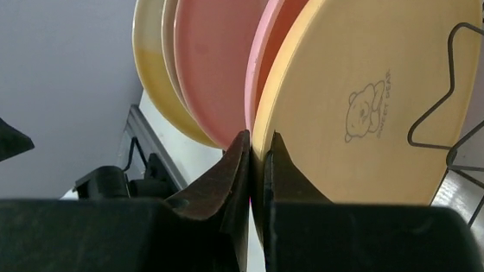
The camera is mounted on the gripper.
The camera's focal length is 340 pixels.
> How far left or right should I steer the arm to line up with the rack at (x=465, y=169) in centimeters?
right 15.1
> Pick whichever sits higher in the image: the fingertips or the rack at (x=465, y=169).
the fingertips
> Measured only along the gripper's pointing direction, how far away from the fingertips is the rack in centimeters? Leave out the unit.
4.1
